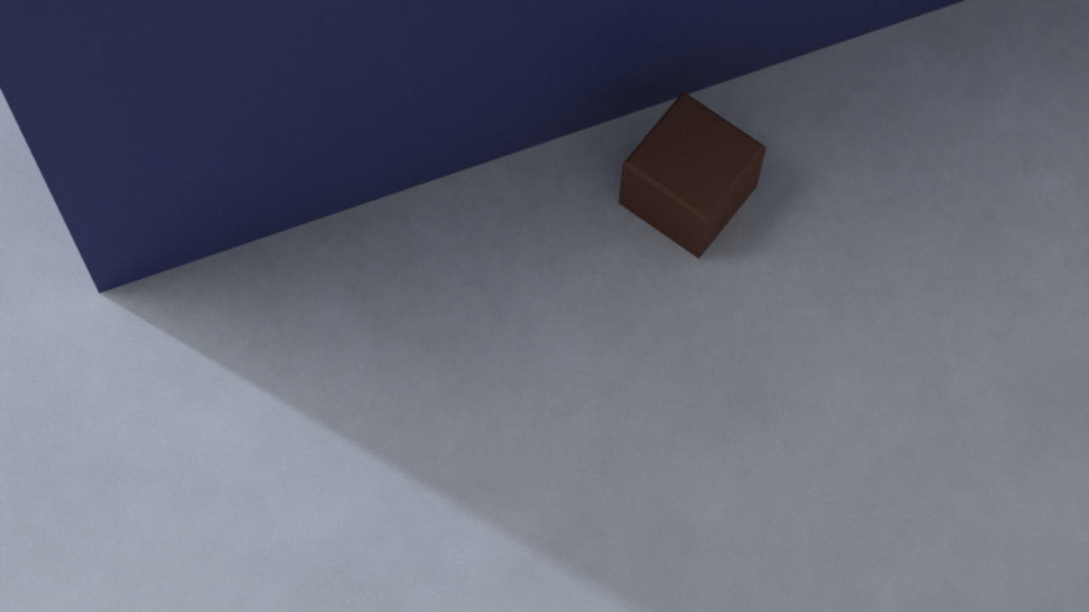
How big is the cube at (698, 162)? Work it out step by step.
Physical size ≈ 4.3 cm
Edges: (653, 227), (727, 121)
Size in the image = √((727 − 653)² + (227 − 121)²) = 129 px
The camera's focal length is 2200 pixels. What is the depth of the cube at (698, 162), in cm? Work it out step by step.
Depth = focal length × physical size ÷ size in the image = 2200 × 4.3 ÷ 129 = 73.3 cm
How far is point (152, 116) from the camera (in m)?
0.620
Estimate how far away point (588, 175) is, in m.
0.729
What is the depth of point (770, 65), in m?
0.744
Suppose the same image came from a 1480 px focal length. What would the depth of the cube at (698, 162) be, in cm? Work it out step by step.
Depth = focal length × physical size ÷ size in the image = 1480 × 4.3 ÷ 129 = 49.3 cm
